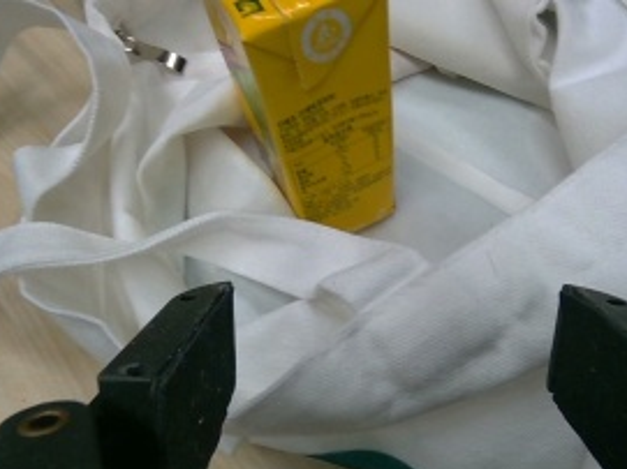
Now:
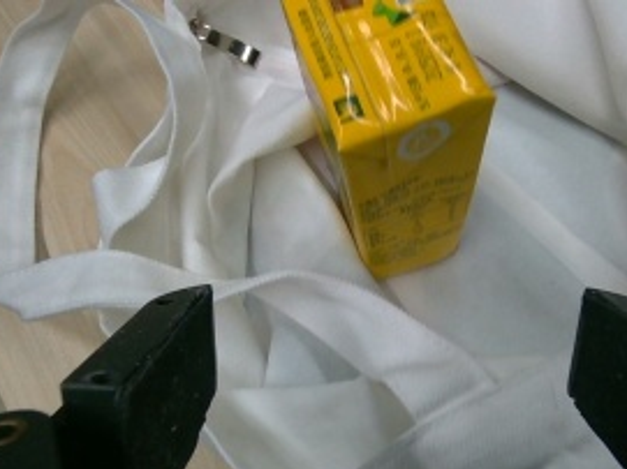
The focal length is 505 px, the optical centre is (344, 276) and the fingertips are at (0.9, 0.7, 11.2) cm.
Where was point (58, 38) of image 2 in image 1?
out of view
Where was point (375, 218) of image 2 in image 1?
[298, 146]
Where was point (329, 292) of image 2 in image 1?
[261, 229]
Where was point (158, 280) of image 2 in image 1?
[85, 245]
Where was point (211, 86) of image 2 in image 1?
[137, 84]
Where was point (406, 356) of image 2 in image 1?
[342, 266]
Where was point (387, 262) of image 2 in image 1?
[323, 216]
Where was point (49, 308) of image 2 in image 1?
out of view
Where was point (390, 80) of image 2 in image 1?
out of view
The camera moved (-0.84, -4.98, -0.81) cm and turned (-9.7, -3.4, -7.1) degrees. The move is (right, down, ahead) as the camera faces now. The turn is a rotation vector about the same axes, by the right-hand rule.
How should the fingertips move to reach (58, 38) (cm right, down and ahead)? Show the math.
Match in image 1: out of view, so can't triangulate
Depth by eye: about 24.2 cm
Right of the camera: about -13.8 cm
Down from the camera: about -11.6 cm
From the fingertips = (right, down, depth) - fingertips = (-13.8, -11.6, 24.2) - (0.9, 0.7, 11.2) = (-14.7, -12.3, 13.0) cm
Would the fingertips close on that exact spot? no
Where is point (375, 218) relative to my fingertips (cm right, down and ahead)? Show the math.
Match in image 1: (298, 146)
Lens distortion: small
Corrected for the turn = (298, 146) rotated by (9.7, 3.4, 7.1) degrees = (349, 47)
Disparity in y = 47 - 218 = -171 px
Pixels from centre = 47 - 276 = -229 px
Depth = (focal length * move down - pixels from centre * move ahead) / disparity = (505 * (-4.98) - (-229) * (-0.81)) / (-171) = (-2514.9 - 185.49) / (-171) = -2700.39 / (-171) = 15.8 cm
Right of the camera = (x - centre x) * depth / focal length = (375 - 344) * 15.8 / 505 = 1.0 cm
Down from the camera = (y - centre y) * depth / focal length = (218 - 276) * 15.8 / 505 = -1.8 cm
From the fingertips = (right, down, depth) - fingertips = (1.0, -1.8, 15.8) - (0.9, 0.7, 11.2) = (0.1, -2.5, 4.6) cm
Would the fingertips close on that exact spot? no
